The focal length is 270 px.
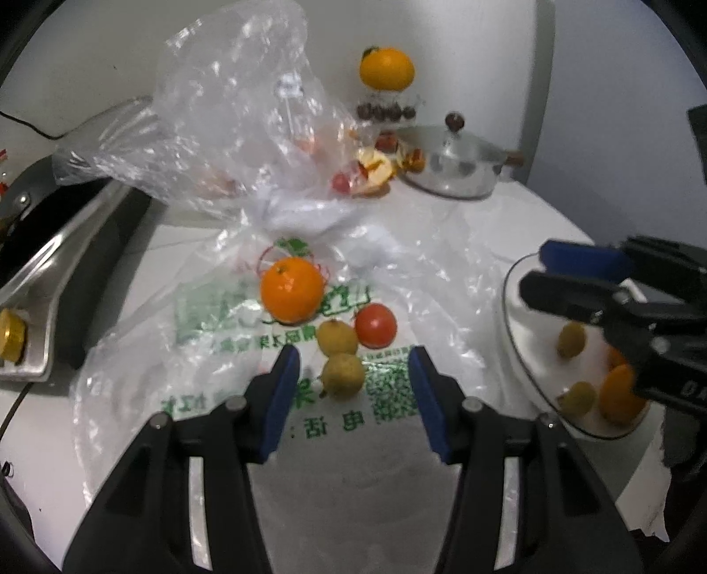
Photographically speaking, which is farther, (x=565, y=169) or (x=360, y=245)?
(x=565, y=169)

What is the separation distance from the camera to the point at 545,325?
0.179m

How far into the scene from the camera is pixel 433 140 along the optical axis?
0.341 meters

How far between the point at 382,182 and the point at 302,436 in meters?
0.282

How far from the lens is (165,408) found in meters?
0.134

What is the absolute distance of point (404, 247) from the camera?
0.241 m

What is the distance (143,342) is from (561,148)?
728mm

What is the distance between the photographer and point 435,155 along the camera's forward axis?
11.56 inches

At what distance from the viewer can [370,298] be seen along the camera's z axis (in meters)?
0.210

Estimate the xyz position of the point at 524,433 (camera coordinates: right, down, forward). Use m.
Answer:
(0.054, 0.046, 0.062)

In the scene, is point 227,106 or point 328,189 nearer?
point 227,106

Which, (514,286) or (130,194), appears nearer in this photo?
(514,286)

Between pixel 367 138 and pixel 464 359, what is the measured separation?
354 mm

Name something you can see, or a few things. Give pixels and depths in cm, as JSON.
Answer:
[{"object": "flat printed plastic bag", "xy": [221, 318], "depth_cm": 18.5}, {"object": "red tomato", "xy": [375, 326], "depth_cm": 16.9}]

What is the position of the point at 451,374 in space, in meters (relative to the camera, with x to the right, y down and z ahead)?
(0.065, 0.058, 0.161)

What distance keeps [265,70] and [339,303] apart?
240 mm

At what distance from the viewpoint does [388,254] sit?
232mm

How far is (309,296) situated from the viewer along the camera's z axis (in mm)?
178
